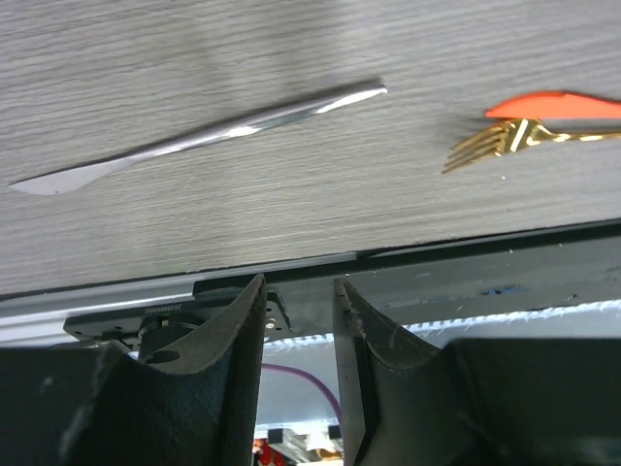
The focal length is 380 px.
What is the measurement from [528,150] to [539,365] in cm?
21.9

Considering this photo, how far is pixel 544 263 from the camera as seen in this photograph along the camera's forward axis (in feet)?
1.02

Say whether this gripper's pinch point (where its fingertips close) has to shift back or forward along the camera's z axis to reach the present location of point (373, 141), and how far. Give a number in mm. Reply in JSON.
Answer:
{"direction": "forward", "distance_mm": 56}

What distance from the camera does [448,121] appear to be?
0.648 ft

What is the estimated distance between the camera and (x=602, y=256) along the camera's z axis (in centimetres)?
30.7

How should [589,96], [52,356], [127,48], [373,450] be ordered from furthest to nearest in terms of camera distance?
[589,96]
[127,48]
[373,450]
[52,356]

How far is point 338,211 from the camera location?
249mm

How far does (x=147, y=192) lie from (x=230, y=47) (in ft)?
0.35

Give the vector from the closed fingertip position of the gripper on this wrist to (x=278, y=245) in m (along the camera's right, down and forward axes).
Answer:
(-0.020, -0.011, 0.125)

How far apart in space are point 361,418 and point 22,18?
18.9 cm

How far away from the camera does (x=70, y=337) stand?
36.9 cm

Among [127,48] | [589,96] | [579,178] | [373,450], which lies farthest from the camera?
[579,178]

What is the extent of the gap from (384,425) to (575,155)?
22.8cm

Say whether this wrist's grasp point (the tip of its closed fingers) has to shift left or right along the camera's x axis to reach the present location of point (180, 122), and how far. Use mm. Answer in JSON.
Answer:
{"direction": "left", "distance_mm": 62}

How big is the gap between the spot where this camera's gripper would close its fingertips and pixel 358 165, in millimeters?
95

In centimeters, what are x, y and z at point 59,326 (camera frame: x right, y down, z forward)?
(-23.6, 8.6, 35.3)

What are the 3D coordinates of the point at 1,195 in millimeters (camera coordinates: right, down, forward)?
(-183, -23, 222)

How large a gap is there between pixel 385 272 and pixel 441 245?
0.05m

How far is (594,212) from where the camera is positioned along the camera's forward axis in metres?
0.26

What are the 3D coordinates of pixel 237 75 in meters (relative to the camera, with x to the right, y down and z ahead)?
(-0.034, -0.072, 0.172)

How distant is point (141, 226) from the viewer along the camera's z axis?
0.822 ft

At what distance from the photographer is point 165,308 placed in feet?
1.10

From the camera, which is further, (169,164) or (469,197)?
(469,197)

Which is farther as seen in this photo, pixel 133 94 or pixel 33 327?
pixel 33 327

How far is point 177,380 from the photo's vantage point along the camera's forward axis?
0.04 metres

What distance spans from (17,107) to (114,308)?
0.664 ft

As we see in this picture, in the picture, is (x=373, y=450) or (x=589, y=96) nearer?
(x=373, y=450)
